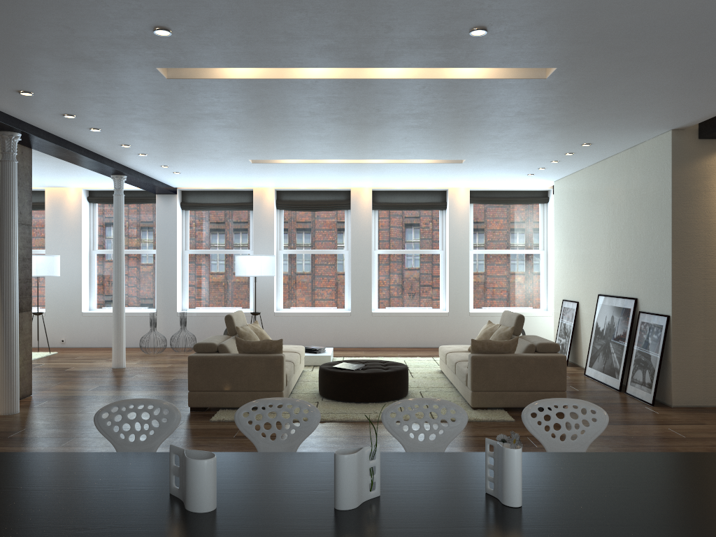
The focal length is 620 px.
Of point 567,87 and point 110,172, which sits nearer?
point 567,87

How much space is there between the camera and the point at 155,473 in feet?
7.58

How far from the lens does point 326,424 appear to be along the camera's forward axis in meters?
5.94

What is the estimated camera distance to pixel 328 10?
3609 millimetres

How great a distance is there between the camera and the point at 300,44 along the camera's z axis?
415 centimetres

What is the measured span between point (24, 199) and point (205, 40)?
166 inches

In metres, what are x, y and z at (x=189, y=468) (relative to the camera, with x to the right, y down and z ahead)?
(-0.53, 0.63, 1.95)

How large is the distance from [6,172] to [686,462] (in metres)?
6.50

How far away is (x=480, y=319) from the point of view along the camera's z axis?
38.4 feet

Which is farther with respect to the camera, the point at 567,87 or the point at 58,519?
the point at 567,87

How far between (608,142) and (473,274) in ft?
16.3

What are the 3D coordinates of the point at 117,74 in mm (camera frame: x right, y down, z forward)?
(-1857, -1500, 4794)

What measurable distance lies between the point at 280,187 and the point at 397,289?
117 inches

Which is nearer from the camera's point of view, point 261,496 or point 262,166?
point 261,496

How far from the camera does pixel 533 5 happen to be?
11.6 feet

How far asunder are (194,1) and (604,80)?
324 centimetres

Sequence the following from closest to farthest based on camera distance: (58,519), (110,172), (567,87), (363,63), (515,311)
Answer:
(58,519) → (363,63) → (567,87) → (110,172) → (515,311)

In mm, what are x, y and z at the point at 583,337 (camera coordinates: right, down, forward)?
(3386, 1034, 9311)

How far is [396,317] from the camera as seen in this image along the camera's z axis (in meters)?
11.7

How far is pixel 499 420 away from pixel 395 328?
5690mm

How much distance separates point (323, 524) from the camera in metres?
1.86

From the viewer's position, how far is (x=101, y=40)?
4085 mm

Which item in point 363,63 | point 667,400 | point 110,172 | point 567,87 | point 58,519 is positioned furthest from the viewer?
point 110,172
